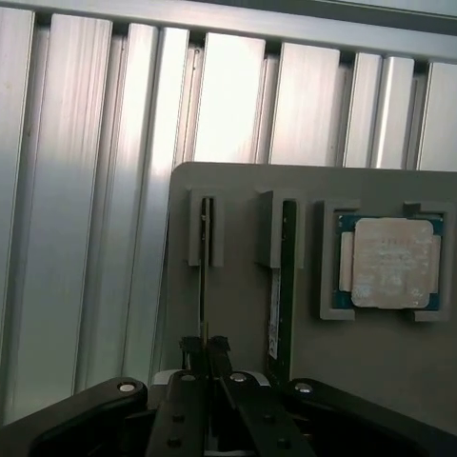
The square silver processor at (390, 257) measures 5 cm across.
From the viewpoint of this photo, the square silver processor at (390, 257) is 18 cm away.
